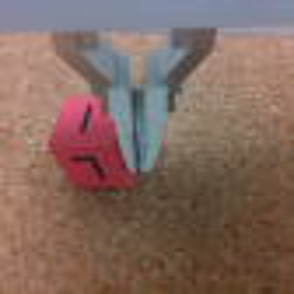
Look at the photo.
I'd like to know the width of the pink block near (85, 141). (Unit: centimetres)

2.7 centimetres

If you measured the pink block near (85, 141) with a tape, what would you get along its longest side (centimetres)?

4.7 centimetres

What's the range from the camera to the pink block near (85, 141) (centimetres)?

16.5 centimetres

